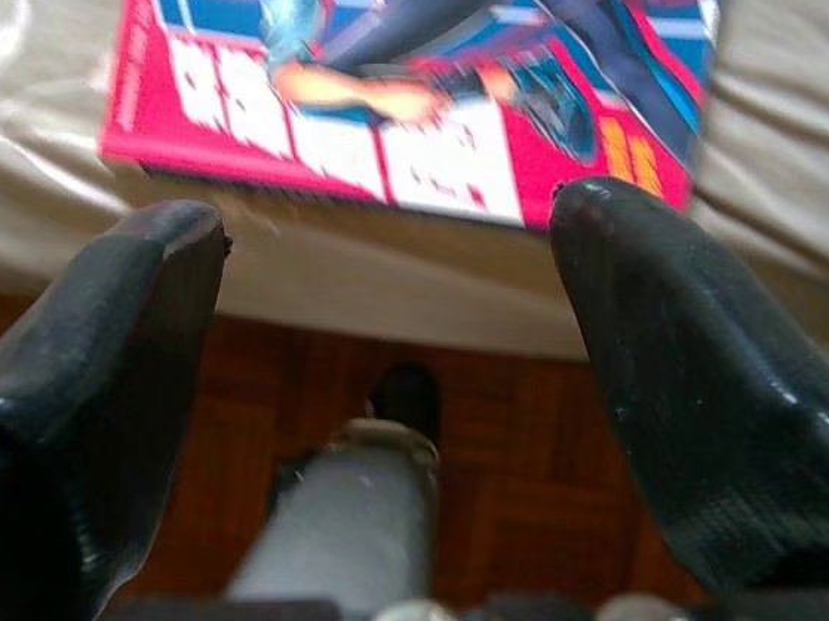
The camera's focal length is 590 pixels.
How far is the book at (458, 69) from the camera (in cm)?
21.4
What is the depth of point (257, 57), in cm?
22.0
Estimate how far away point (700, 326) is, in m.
0.062
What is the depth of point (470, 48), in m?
0.208
